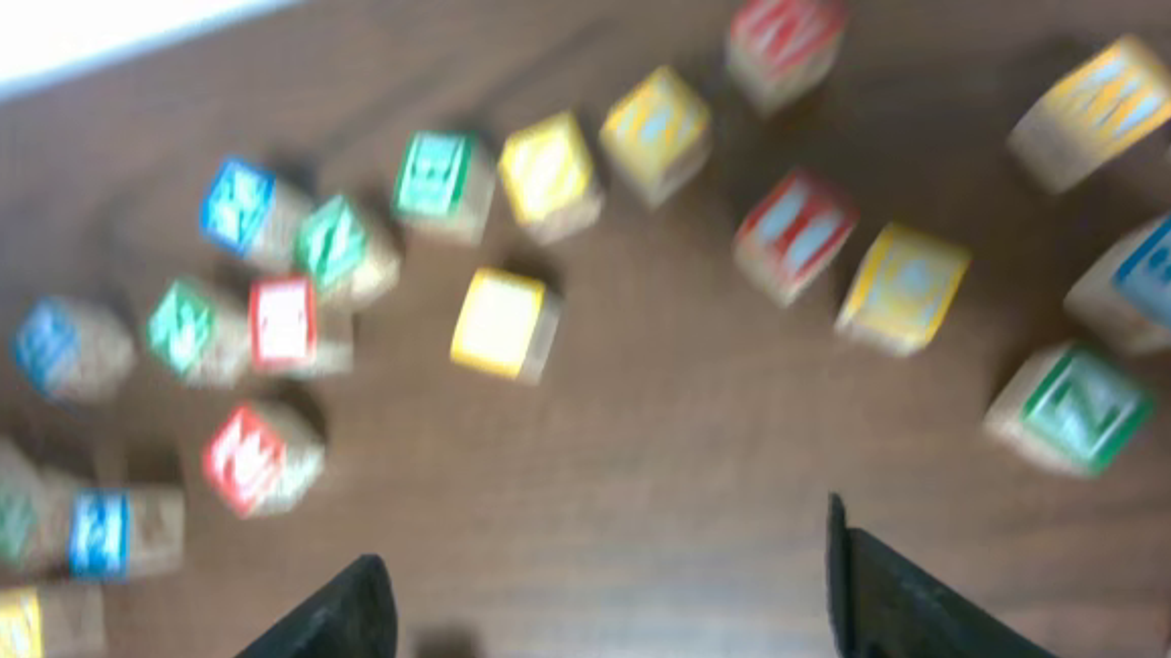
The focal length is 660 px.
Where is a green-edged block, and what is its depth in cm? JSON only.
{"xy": [1084, 409], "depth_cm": 20.9}
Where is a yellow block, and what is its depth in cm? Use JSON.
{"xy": [544, 165], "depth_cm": 25.6}
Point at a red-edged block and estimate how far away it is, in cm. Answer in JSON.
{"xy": [246, 447], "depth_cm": 26.8}
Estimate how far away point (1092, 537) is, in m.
0.231
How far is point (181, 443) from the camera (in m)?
0.311
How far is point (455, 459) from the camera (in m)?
0.282
